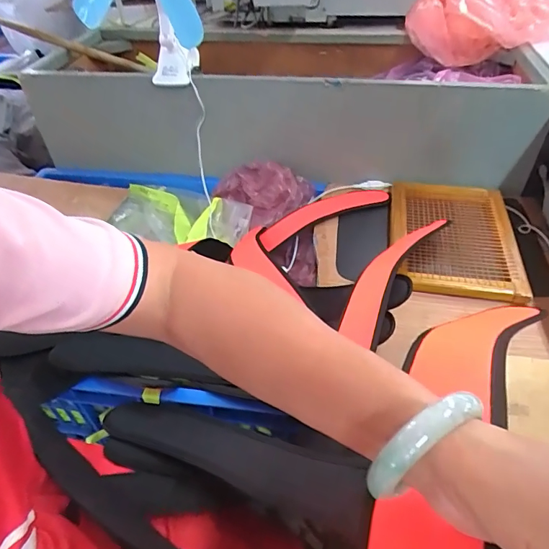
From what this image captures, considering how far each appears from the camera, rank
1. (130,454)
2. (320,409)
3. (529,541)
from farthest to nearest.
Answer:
(130,454)
(320,409)
(529,541)

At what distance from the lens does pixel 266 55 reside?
1.207 metres

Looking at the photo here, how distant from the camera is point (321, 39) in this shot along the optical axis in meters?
1.162

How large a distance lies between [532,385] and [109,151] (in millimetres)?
1045

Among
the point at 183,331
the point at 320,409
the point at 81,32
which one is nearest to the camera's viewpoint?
the point at 320,409

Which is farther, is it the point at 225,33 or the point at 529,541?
the point at 225,33

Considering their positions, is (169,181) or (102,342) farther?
(169,181)

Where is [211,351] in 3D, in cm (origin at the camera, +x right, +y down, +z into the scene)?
(-4.5, 5.5, 30.1)

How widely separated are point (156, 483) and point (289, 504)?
190 mm

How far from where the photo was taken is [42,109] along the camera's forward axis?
1.055 m

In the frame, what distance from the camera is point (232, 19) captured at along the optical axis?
1230 millimetres

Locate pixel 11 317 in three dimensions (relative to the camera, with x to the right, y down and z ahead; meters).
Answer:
(-0.159, 0.026, 0.257)

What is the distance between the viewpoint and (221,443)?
555 millimetres

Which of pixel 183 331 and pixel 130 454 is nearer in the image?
pixel 183 331

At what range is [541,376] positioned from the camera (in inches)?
14.42

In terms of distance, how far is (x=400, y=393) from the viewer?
22.1 cm

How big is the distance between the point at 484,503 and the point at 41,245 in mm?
266

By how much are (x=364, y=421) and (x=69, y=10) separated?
6.570ft

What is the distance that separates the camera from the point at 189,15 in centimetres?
81.6

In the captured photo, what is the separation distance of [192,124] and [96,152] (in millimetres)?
288

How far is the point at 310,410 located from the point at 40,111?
1.117 m

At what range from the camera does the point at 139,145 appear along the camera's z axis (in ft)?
3.479

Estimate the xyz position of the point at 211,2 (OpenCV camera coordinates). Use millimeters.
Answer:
(-195, -841, 1311)
